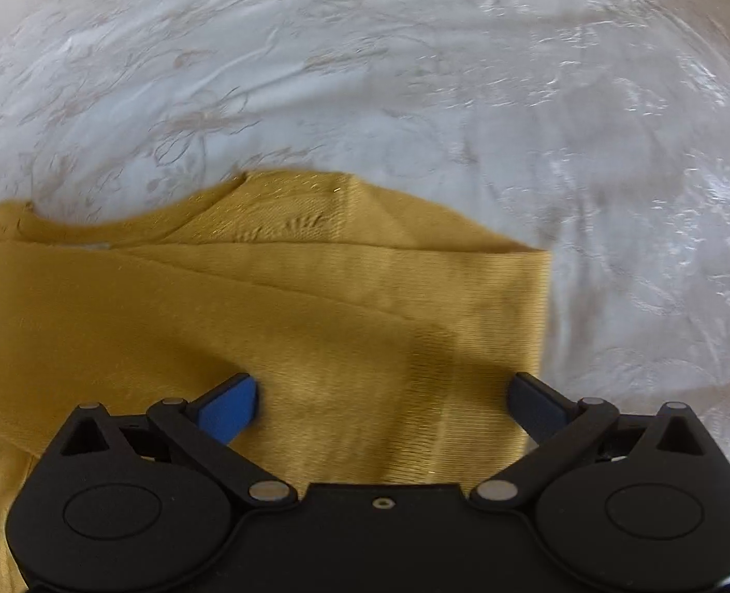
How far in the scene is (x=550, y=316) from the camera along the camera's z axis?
13.6 centimetres

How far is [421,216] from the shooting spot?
0.15 metres

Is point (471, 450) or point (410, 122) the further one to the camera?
point (410, 122)

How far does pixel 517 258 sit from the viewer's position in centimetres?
14.2

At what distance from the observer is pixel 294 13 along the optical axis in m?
0.24

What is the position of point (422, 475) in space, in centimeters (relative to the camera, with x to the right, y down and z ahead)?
(1.8, 6.0, 11.7)

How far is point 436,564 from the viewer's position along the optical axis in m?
0.04

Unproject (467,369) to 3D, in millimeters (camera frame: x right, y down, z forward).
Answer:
(36, 26, 130)

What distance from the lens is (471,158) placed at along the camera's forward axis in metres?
0.16

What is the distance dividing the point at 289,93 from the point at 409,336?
152 mm

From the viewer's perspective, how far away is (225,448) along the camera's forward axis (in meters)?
0.07

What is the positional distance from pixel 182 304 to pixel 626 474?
155 mm

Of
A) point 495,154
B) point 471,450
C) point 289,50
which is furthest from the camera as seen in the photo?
point 289,50

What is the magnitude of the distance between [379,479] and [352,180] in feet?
0.38

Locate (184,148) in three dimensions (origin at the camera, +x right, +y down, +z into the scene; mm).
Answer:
(-100, -80, 184)

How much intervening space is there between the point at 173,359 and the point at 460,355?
0.11 metres

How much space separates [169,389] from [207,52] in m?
0.24

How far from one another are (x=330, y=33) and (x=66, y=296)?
0.758 feet

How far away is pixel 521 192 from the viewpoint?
156mm

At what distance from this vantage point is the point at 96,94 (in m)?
0.23

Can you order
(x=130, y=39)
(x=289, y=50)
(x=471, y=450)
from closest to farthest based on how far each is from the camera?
1. (x=471, y=450)
2. (x=289, y=50)
3. (x=130, y=39)

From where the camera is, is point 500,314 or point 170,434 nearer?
point 170,434

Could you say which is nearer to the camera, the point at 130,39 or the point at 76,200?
the point at 76,200
